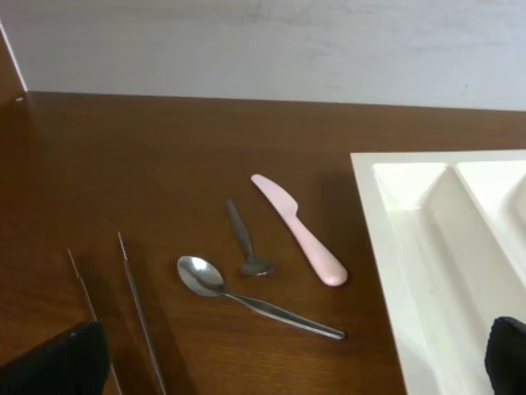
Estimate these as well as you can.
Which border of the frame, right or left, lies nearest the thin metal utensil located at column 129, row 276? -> Left
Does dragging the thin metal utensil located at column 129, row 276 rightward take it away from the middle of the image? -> No
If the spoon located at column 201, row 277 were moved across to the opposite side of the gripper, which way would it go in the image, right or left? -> Right
